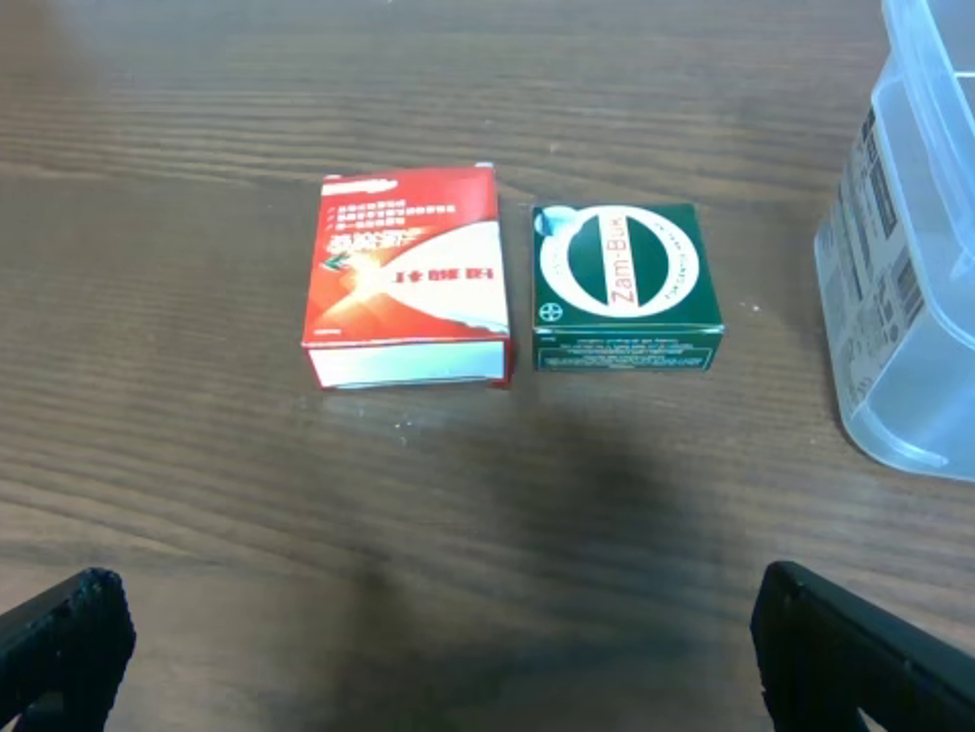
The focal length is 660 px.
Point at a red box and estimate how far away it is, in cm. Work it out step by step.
Pixel: (409, 324)
Opposite edges: (311, 281), (503, 273)
Apparent span = √((503 - 311)² + (281 - 273)²) = 192 px
Physical span ≈ 7.0 cm
Depth = focal length × physical span / apparent span = 660 × 7.0 / 192 = 24.1 cm
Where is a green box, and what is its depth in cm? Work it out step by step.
Pixel: (626, 303)
Opposite edges: (535, 286), (711, 286)
Apparent span = 711 - 535 = 176 px
Physical span ≈ 6.0 cm
Depth = focal length × physical span / apparent span = 660 × 6.0 / 176 = 22.5 cm
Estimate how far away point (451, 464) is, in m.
0.226
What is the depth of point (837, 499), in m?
0.205
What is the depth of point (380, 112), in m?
0.347
